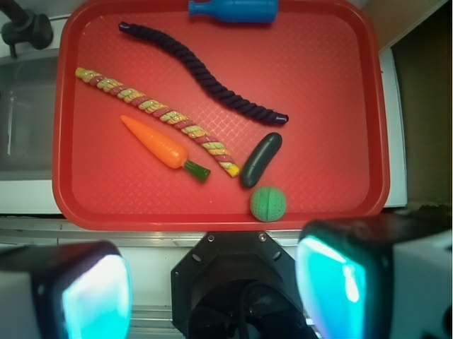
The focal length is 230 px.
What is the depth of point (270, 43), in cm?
28.6
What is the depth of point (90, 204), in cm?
27.2
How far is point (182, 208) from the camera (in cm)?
27.3
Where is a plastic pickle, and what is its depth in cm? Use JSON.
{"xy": [260, 159], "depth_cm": 26.3}
